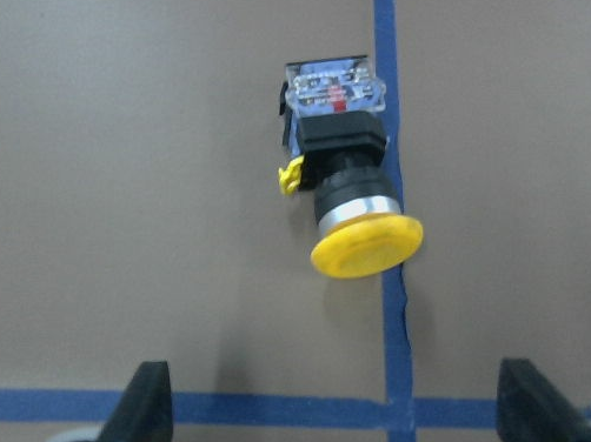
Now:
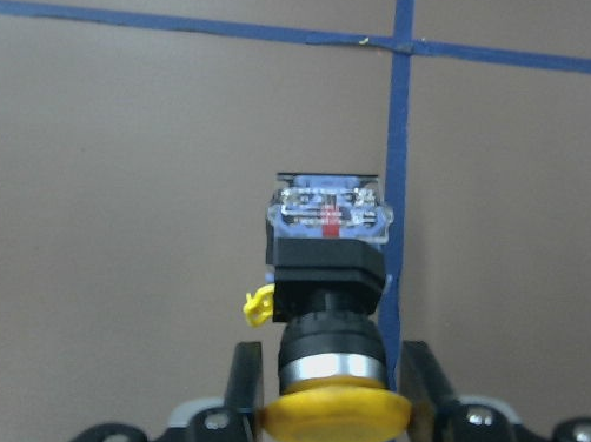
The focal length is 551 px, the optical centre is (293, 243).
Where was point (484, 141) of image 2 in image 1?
[468, 6]
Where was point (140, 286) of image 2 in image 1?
[116, 154]
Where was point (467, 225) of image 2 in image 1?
[460, 84]
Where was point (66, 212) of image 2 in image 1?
[23, 81]
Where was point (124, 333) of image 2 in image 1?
[101, 202]
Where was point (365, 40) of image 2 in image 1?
out of view
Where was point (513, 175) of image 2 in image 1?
[500, 37]
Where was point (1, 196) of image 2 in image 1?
out of view
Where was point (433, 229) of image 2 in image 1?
[426, 89]
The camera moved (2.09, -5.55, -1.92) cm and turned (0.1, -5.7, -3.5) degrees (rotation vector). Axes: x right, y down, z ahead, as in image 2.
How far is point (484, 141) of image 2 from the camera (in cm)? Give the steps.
In image 1: (468, 6)
Lens distortion: small
Corrected for the turn = (468, 6) rotated by (-0.1, 5.7, 3.5) degrees = (545, 11)
Parallax in y = 11 - 141 = -130 px
Pixels from centre = 11 - 243 = -232 px
Depth = (focal length * move down - pixels from centre * move ahead) / parallax = (551 * (-5.55) - (-232) * (-1.92)) / (-130) = (-3058.05 - 445.44) / (-130) = -3503.49 / (-130) = 26.9 cm
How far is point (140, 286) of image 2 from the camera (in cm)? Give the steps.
In image 1: (116, 154)
Lens distortion: small
Corrected for the turn = (116, 154) rotated by (-0.1, 5.7, 3.5) degrees = (180, 149)
Parallax in y = 149 - 286 = -137 px
Pixels from centre = 149 - 243 = -94 px
Depth = (focal length * move down - pixels from centre * move ahead) / parallax = (551 * (-5.55) - (-94) * (-1.92)) / (-137) = (-3058.05 - 180.48) / (-137) = -3238.53 / (-137) = 23.6 cm
